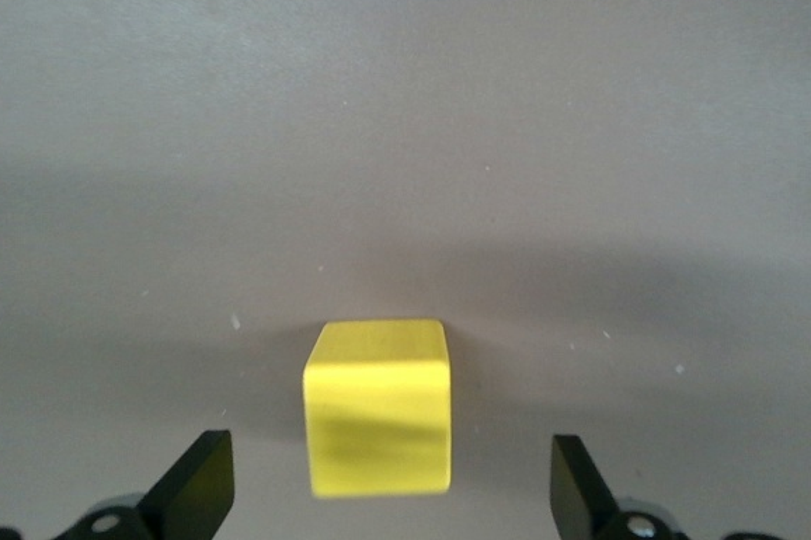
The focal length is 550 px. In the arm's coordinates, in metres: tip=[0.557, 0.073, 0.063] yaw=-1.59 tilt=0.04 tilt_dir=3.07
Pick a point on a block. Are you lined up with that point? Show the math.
Block: pixel (376, 406)
Where the gripper would land: (400, 418)
Error right in the picture ≈ -0.008 m
Error up in the picture ≈ 0.005 m
Picture right, in the arm's axes = (cos(yaw), sin(yaw)) = (cos(-1.59), sin(-1.59)) = (-0.019, -1.000)
Picture up, in the arm's axes = (-sin(yaw), cos(yaw)) = (1.000, -0.019)
Move = error right * picture right + error up * picture up = -0.008 * (-0.019, -1.000) + 0.005 * (1.000, -0.019) = (0.005, 0.008) m
New position = tip + move = (0.557, 0.073) + (0.005, 0.008) = (0.562, 0.081) m
Length of the move = sqrt(0.005^2 + 0.008^2) = 0.009 m
Lined up (within 0.02 m)? 0.009 < 0.02, so yes
